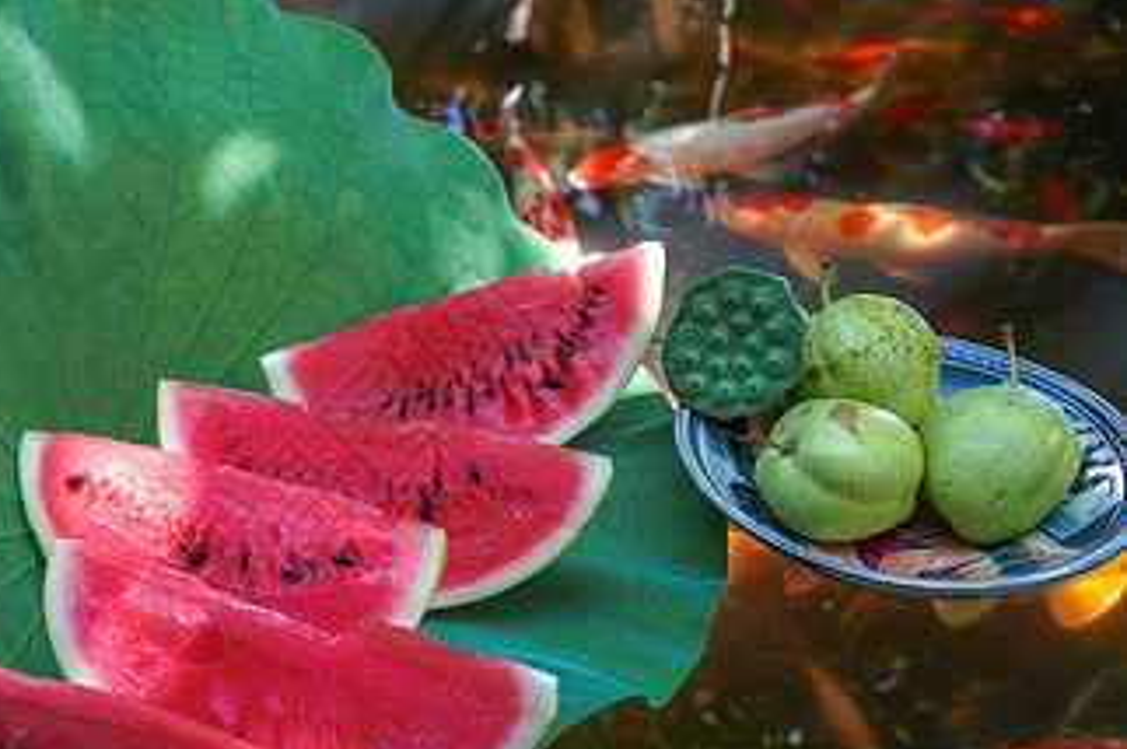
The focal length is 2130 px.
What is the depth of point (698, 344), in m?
1.021
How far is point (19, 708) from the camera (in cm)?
87.3
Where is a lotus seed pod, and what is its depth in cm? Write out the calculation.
Pixel: (733, 344)
Edge pixels: (691, 407), (782, 278)
Apparent size = √((782 - 691)² + (407 - 278)²) = 158 px
Physical size ≈ 7.5 cm
Distance from the camera = focal length × physical size / apparent size = 2130 × 7.5 / 158 = 101.1 cm
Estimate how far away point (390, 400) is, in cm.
106.5
